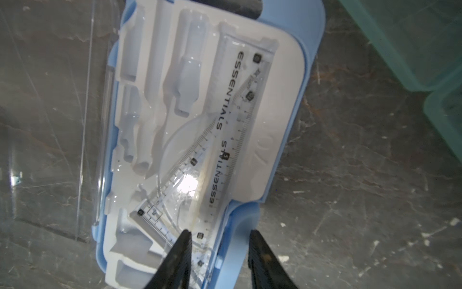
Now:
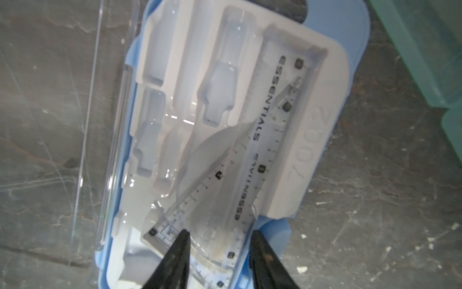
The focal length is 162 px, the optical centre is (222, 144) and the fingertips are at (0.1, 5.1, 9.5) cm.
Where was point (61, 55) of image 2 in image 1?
[65, 61]
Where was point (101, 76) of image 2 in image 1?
[95, 77]
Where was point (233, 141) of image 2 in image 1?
[203, 130]
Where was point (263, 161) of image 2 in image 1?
[229, 149]
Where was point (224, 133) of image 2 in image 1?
[194, 123]
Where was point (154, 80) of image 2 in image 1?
[131, 77]
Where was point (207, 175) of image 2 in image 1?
[183, 161]
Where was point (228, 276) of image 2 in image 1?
[207, 256]
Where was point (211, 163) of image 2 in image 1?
[186, 150]
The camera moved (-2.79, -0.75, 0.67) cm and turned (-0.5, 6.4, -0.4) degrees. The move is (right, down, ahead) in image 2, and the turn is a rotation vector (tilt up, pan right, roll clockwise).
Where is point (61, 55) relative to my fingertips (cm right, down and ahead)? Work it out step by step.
Same point in image 1: (65, 61)
Lens distortion: small
Corrected for the turn = (65, 61) rotated by (0.5, -6.4, 0.4) degrees = (25, 47)
Shift in x = 25 - 61 = -36 px
Pixels from centre = 25 - 222 = -197 px
Depth = (focal length * move right - pixels from centre * move ahead) / shift = (162 * (-2.79) - (-197) * 0.67) / (-36) = (-451.98 - (-131.99)) / (-36) = -319.99 / (-36) = 8.9 cm
Right of the camera ≈ -8.9 cm
Down from the camera ≈ -4.6 cm
From the fingertips = (right, down, depth) - fingertips = (-8.9, -4.6, 8.9) - (0.1, 5.1, 9.5) = (-9.0, -9.7, -0.6) cm
Between the fingers? no
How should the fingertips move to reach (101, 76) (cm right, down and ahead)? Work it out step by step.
Same point in image 1: (95, 77)
Lens distortion: small
Corrected for the turn = (95, 77) rotated by (0.5, -6.4, 0.4) degrees = (63, 67)
Shift in x = 63 - 101 = -38 px
Pixels from centre = 63 - 222 = -159 px
Depth = (focal length * move right - pixels from centre * move ahead) / shift = (162 * (-2.79) - (-159) * 0.67) / (-38) = (-451.98 - (-106.53)) / (-38) = -345.45 / (-38) = 9.1 cm
Right of the camera ≈ -6.8 cm
Down from the camera ≈ -3.6 cm
From the fingertips = (right, down, depth) - fingertips = (-6.8, -3.6, 9.1) - (0.1, 5.1, 9.5) = (-6.9, -8.7, -0.4) cm
Between the fingers? no
